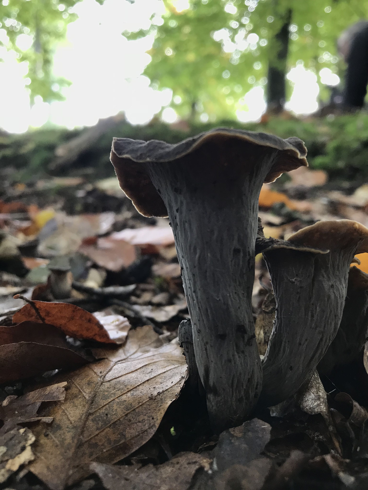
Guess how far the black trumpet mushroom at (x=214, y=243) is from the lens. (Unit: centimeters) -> 13.8 centimeters
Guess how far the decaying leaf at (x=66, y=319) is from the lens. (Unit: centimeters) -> 16.9 centimeters
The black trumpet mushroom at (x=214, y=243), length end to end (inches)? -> 3.4 inches
